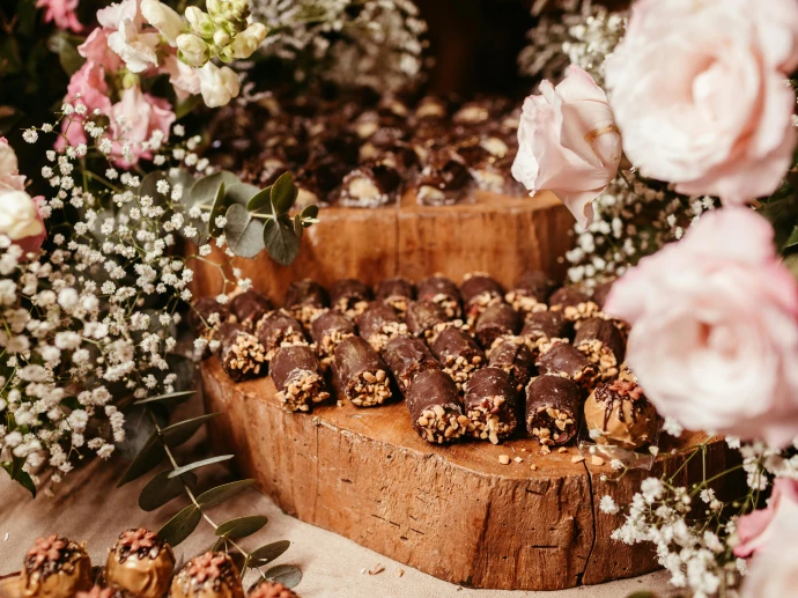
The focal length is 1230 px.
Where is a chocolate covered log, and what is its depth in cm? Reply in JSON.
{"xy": [435, 407], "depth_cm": 53.1}
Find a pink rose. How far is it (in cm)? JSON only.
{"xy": [568, 142], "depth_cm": 48.5}
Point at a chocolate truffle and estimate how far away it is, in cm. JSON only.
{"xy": [620, 415], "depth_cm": 51.7}
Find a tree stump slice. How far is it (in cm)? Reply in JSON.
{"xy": [433, 488], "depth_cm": 53.6}
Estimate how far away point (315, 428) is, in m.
0.564
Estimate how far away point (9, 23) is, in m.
0.688
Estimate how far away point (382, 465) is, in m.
0.547
